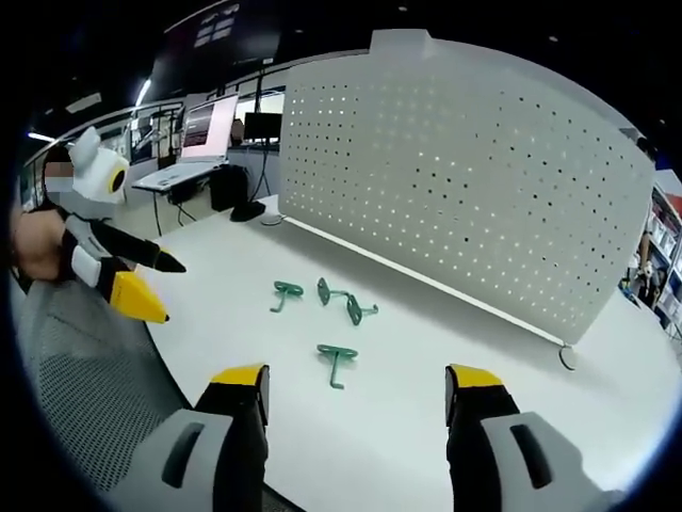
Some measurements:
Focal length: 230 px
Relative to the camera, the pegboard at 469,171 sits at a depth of 0.269 metres.
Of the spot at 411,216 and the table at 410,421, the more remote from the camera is the spot at 411,216.
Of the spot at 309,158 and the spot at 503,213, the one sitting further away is the spot at 309,158.
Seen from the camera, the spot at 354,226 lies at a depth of 0.420 metres.
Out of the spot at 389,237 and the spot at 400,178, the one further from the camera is the spot at 389,237.
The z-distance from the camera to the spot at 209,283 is 0.302 metres.
